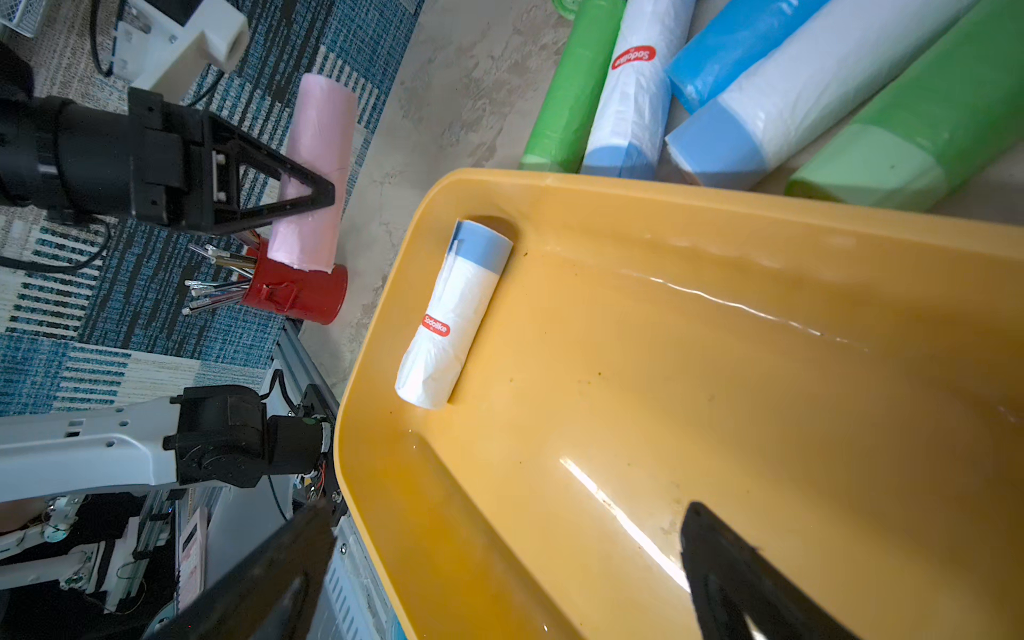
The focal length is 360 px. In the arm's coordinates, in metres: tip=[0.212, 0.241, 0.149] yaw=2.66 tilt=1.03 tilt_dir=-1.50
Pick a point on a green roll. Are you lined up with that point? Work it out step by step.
Green roll: pixel (897, 136)
Going straight down, the gripper lands at: (674, 493)
Gap right in the picture ≈ 0.112 m
Gap up in the picture ≈ 0.123 m
Picture right, in the arm's axes = (cos(yaw), sin(yaw)) = (cos(2.66), sin(2.66)) = (-0.886, 0.463)
Picture up, in the arm's axes = (-sin(yaw), cos(yaw)) = (-0.463, -0.886)
Move = gap right × picture right + gap up × picture up = 0.112 × (-0.886, 0.463) + 0.123 × (-0.463, -0.886) = (-0.156, -0.057) m
New position = tip + move = (0.212, 0.241) + (-0.156, -0.057) = (0.056, 0.184) m
Distance to move = √((-0.156)² + (-0.057)²) = 0.166 m
Lined up (within 0.02 m)? 0.166 ≥ 0.02, so no
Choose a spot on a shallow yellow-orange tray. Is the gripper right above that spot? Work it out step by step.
Shallow yellow-orange tray: pixel (766, 356)
Going straight down, the gripper lands at: (674, 493)
Gap right in the picture ≈ 0.053 m
Gap up in the picture ≈ 0.061 m
Picture right, in the arm's axes = (cos(yaw), sin(yaw)) = (cos(2.66), sin(2.66)) = (-0.886, 0.463)
Picture up, in the arm's axes = (-sin(yaw), cos(yaw)) = (-0.463, -0.886)
Move = gap right × picture right + gap up × picture up = 0.053 × (-0.886, 0.463) + 0.061 × (-0.463, -0.886) = (-0.075, -0.030) m
New position = tip + move = (0.212, 0.241) + (-0.075, -0.030) = (0.137, 0.211) m
Distance to move = √((-0.075)² + (-0.030)²) = 0.081 m
Lined up (within 0.02 m)? 0.081 ≥ 0.02, so no
